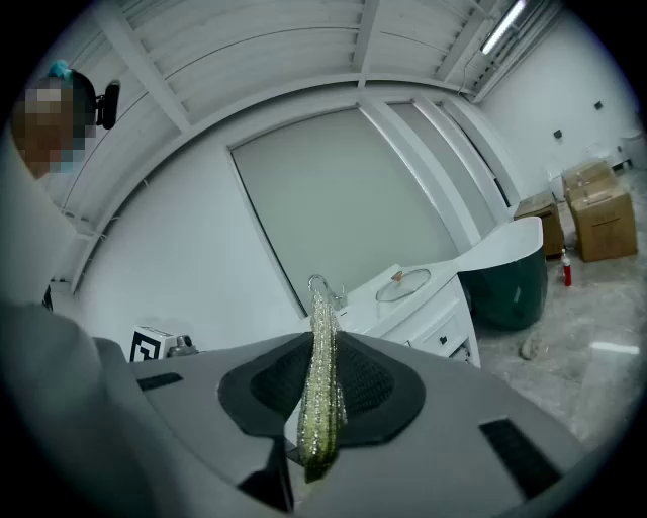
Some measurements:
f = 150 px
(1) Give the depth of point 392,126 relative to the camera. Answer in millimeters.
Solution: The depth is 1231 mm.
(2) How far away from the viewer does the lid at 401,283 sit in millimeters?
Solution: Estimated at 782 mm.
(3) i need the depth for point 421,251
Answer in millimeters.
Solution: I'd estimate 1244 mm.
